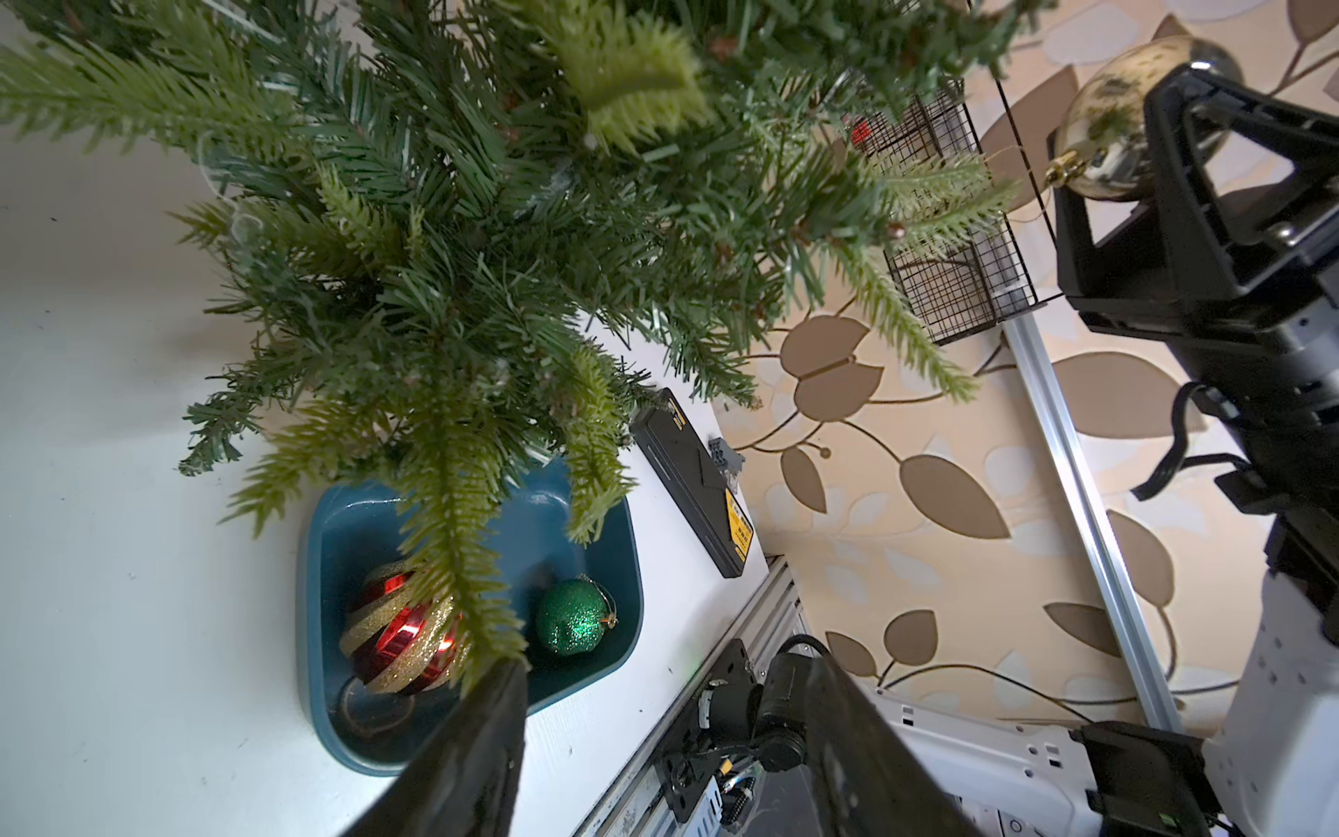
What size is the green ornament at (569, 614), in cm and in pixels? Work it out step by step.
Physical span ≈ 5.7 cm
Opposite edges: (545, 591), (599, 641)
Span in pixels = √((599 − 545)² + (641 − 591)²) = 74 px
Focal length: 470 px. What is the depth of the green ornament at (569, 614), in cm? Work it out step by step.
Depth = focal length × physical span / span in pixels = 470 × 5.7 / 74 = 36.2 cm
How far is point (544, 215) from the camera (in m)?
0.169
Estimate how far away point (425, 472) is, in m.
0.127
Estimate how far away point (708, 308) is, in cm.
14.7
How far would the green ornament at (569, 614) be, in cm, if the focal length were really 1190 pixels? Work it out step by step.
Depth = focal length × physical span / span in pixels = 1190 × 5.7 / 74 = 91.7 cm
